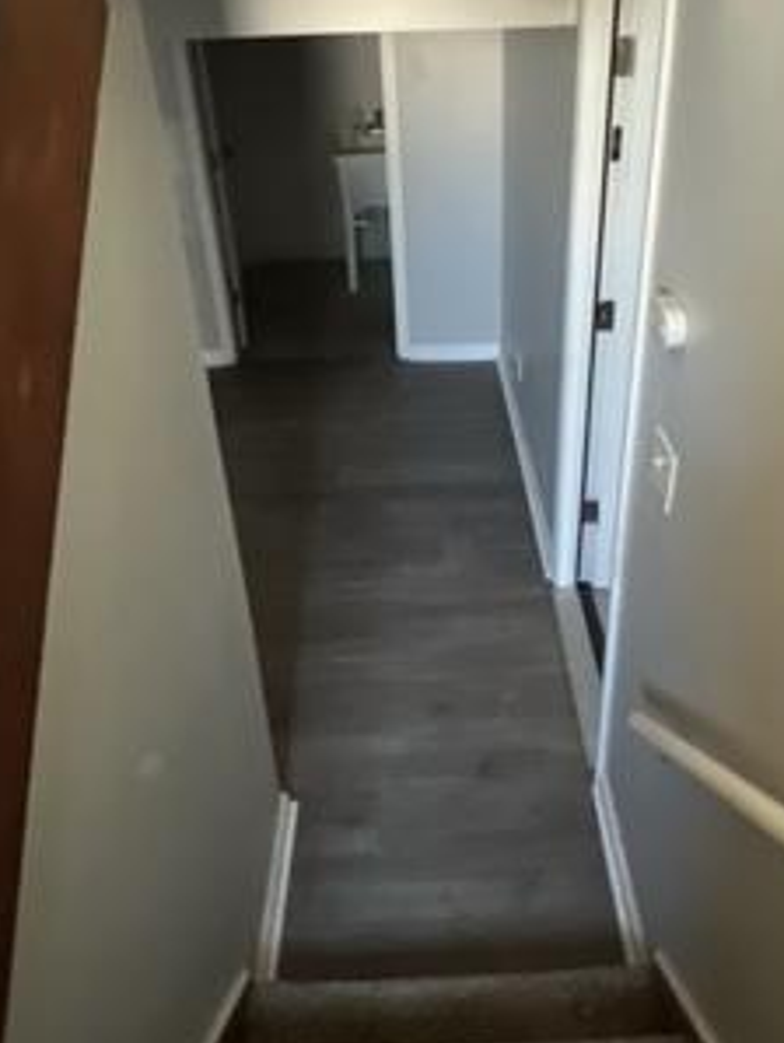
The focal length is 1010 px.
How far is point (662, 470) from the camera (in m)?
2.111
